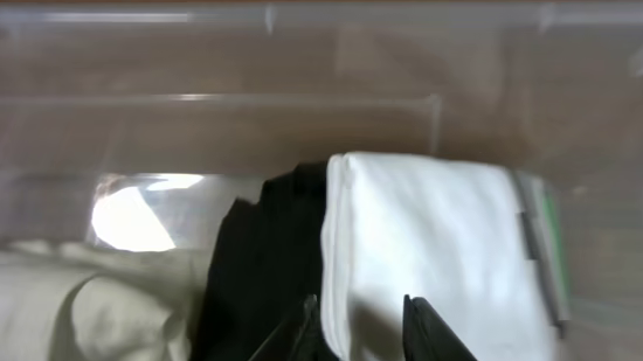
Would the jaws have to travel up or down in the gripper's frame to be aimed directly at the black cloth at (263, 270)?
Down.
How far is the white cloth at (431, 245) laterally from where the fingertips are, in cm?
2.3 cm to the right.
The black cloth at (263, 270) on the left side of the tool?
Yes.
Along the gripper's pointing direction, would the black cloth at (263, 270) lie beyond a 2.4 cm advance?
Yes.
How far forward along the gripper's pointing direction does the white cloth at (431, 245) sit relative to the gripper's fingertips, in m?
0.046 m.
